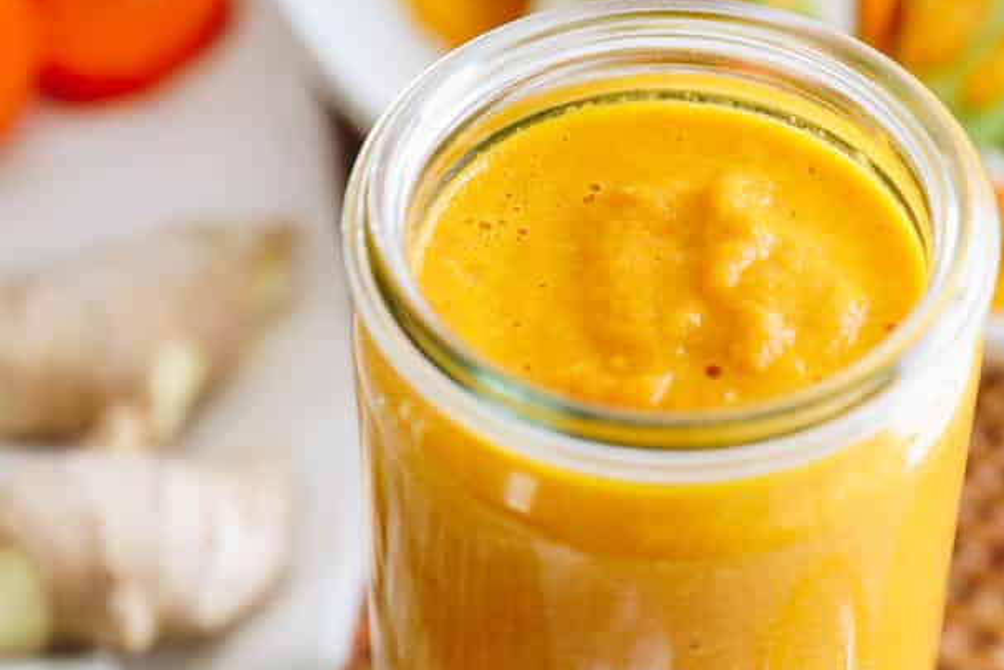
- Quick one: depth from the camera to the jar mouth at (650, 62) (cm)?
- 39.1 cm from the camera.
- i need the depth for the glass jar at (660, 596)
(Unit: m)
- Approximately 0.369 m.
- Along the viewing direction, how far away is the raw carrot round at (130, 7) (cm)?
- The camera is 55.6 cm from the raw carrot round at (130, 7).
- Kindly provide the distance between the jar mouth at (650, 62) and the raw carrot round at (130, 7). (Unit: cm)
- 18.5 cm or so.
